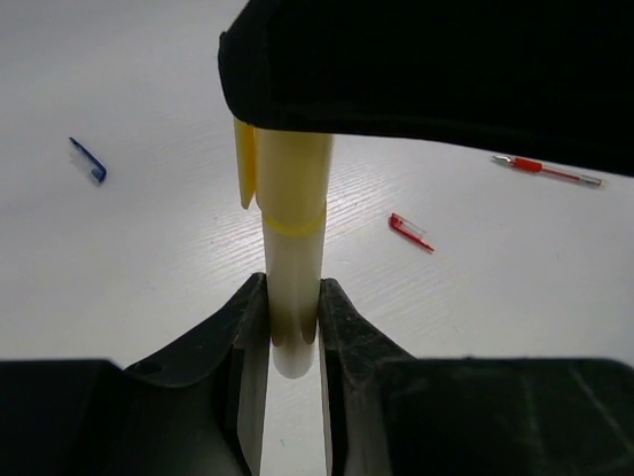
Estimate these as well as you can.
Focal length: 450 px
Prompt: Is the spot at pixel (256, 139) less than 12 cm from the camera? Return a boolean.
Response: true

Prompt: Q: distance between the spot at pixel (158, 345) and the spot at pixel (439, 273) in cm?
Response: 24.8

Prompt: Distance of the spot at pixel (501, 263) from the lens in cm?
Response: 42.7

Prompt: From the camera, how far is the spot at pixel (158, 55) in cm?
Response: 42.7

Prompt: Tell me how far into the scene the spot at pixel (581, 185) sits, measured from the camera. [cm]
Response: 48.0

